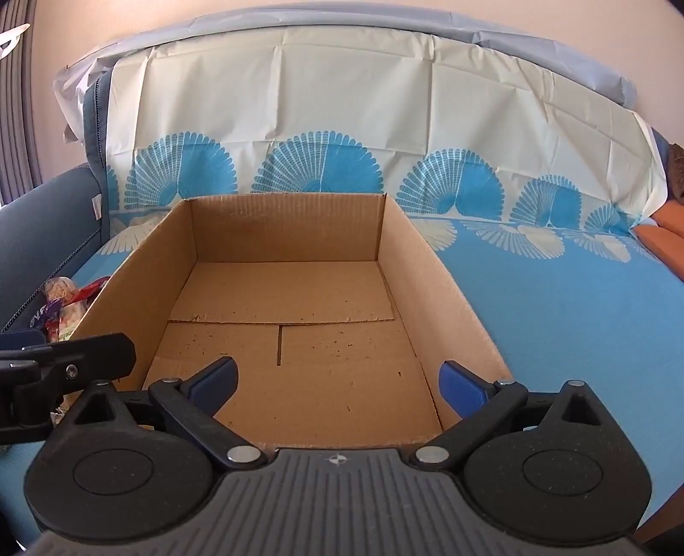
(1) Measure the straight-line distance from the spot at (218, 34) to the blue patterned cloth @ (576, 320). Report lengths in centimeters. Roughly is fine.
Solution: ~86 cm.
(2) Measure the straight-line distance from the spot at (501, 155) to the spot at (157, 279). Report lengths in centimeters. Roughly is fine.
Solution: ~72 cm.
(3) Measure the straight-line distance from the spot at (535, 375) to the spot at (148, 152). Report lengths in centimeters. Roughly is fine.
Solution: ~76 cm.
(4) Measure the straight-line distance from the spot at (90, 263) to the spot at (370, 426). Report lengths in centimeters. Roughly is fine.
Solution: ~57 cm.
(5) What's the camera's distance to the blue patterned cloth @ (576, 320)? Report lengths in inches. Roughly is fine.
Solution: ~15 in.
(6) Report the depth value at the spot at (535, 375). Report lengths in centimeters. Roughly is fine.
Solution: ~31 cm.
